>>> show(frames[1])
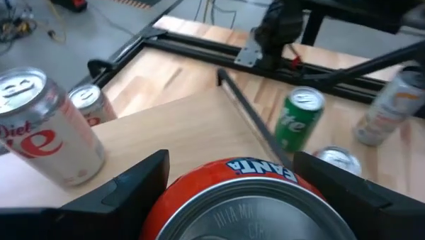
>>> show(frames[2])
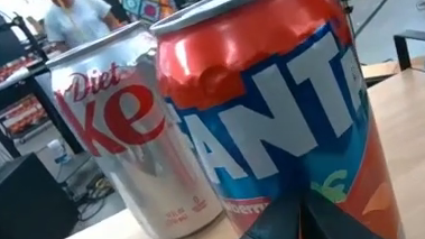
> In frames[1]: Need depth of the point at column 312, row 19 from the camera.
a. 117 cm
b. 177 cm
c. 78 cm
c. 78 cm
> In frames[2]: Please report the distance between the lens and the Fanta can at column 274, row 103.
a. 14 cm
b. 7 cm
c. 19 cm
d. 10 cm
d. 10 cm
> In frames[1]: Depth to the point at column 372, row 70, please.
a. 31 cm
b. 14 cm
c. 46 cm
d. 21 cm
c. 46 cm
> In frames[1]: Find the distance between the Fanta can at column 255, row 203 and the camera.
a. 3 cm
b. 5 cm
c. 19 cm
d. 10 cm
b. 5 cm
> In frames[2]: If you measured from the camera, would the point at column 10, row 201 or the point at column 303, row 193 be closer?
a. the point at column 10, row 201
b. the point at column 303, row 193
b. the point at column 303, row 193
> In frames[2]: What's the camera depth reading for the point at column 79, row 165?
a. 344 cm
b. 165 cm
a. 344 cm
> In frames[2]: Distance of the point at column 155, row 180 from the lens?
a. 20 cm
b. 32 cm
a. 20 cm
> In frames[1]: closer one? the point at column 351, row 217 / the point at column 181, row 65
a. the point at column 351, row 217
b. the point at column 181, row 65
a. the point at column 351, row 217
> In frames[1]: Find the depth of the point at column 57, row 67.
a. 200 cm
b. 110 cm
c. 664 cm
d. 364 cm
a. 200 cm
